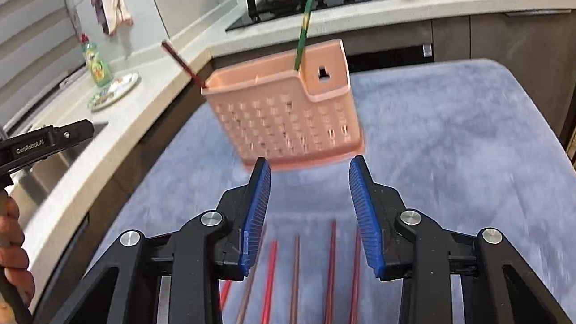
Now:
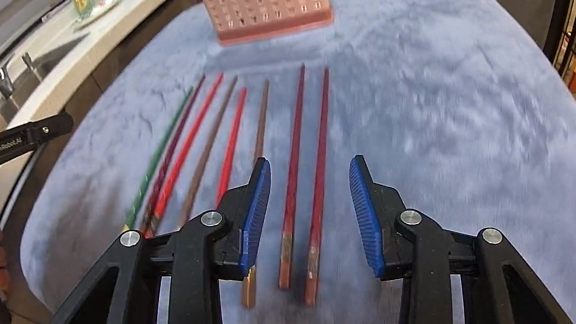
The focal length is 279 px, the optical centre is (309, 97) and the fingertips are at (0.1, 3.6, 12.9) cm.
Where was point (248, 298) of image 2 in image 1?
out of view
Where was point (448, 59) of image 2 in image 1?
[482, 210]
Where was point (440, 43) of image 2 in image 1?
[476, 185]
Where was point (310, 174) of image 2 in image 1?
out of view
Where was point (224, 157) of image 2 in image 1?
[260, 318]
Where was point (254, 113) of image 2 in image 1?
[287, 272]
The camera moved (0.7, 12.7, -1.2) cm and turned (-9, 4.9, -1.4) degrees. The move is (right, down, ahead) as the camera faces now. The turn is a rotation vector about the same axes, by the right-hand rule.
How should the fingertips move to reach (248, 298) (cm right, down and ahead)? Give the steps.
Same point in image 1: out of view, so can't triangulate
Depth by eye ~ 14.4 cm
Right of the camera ~ -4.0 cm
Down from the camera ~ 13.1 cm
From the fingertips = (right, down, depth) - fingertips = (-4.0, 13.1, 14.4) - (0.1, 3.6, 12.9) = (-4.1, 9.5, 1.5) cm
Would closing now pinch that exact spot? no
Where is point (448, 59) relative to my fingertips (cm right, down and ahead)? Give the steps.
Same point in image 1: (482, 210)
Lens distortion: too large to triangulate
Depth by eye ~ 28.3 cm
Right of the camera ~ 15.7 cm
Down from the camera ~ -4.2 cm
From the fingertips = (right, down, depth) - fingertips = (15.7, -4.2, 28.3) - (0.1, 3.6, 12.9) = (15.6, -7.8, 15.4) cm
Would closing now pinch that exact spot? no
